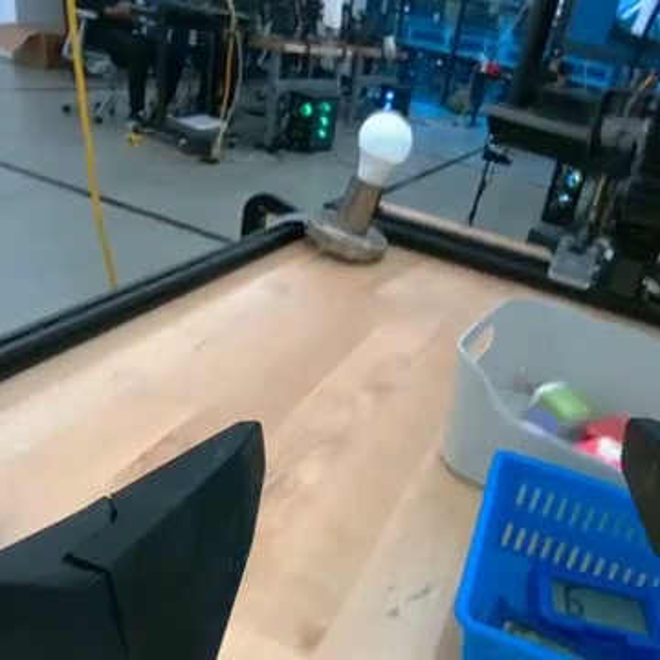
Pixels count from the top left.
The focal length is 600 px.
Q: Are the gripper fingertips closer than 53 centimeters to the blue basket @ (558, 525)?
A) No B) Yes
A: B)
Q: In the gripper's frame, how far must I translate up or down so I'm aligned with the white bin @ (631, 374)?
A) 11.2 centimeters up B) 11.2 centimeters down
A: B)
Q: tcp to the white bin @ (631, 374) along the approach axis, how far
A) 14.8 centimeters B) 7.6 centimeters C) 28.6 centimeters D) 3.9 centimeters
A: C)
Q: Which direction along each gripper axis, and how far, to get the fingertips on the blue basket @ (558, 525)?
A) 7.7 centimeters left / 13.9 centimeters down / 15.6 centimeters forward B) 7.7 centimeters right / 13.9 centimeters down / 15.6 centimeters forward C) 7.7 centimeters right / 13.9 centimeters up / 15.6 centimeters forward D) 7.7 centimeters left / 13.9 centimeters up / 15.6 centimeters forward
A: B)
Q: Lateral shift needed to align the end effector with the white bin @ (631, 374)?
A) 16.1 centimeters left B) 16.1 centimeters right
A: B)
